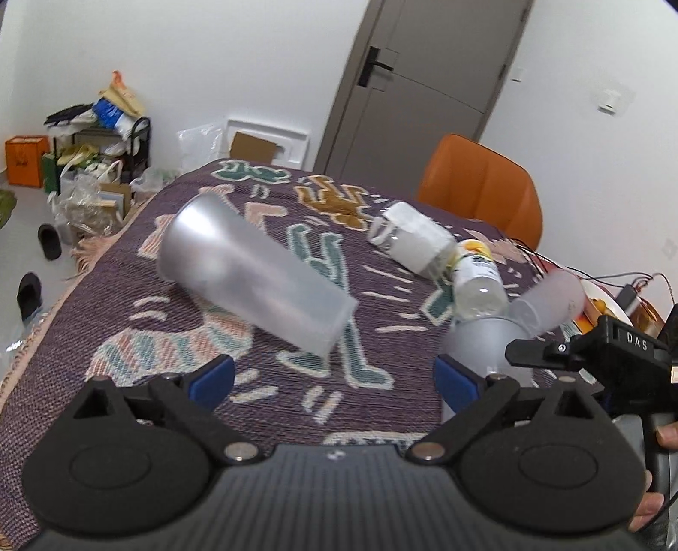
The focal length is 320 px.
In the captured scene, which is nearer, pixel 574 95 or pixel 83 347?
pixel 83 347

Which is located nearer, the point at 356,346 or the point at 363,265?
the point at 356,346

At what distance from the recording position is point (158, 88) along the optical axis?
132.1cm

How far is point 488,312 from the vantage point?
322 millimetres

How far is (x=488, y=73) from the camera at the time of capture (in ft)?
4.631

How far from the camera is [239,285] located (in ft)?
0.752

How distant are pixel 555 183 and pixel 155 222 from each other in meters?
1.414

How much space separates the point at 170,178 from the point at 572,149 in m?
1.910

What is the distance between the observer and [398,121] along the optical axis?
1.593 metres

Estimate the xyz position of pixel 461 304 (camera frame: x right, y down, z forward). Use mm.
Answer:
(131, 30, 325)

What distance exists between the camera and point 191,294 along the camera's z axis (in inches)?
10.14

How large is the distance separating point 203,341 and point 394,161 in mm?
1716

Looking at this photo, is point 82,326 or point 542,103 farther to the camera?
point 542,103

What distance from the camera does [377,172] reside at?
1.764 meters

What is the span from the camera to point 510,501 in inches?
1.49

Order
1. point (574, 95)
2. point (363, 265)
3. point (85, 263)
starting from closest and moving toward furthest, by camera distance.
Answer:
point (85, 263) → point (363, 265) → point (574, 95)

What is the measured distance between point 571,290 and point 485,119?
1631mm

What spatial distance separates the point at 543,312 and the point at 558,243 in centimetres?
98.8

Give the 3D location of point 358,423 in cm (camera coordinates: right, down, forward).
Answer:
(1.4, 10.6, 21.1)

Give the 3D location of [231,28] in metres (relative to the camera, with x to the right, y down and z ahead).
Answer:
(-0.542, -1.268, 1.201)

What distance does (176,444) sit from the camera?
0.054 m

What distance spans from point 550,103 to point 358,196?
130.0 centimetres

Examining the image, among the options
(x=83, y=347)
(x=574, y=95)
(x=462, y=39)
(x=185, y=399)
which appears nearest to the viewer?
(x=185, y=399)
